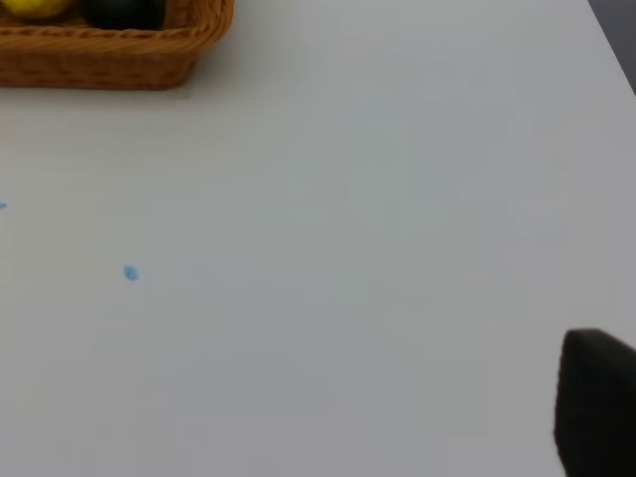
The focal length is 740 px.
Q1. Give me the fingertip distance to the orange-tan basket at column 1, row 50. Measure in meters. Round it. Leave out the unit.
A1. 0.42

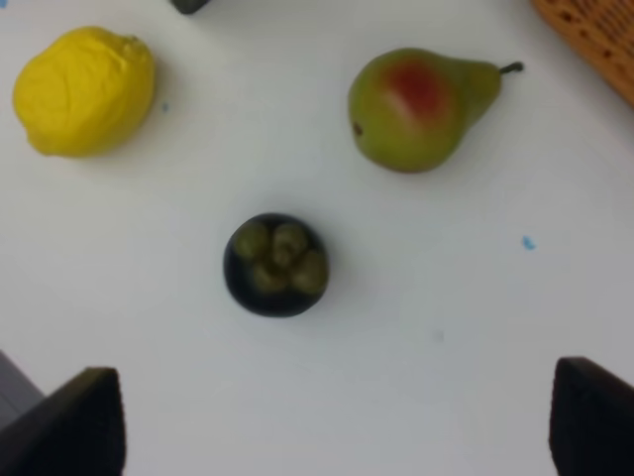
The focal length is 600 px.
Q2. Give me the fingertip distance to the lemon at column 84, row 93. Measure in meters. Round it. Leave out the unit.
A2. 0.27

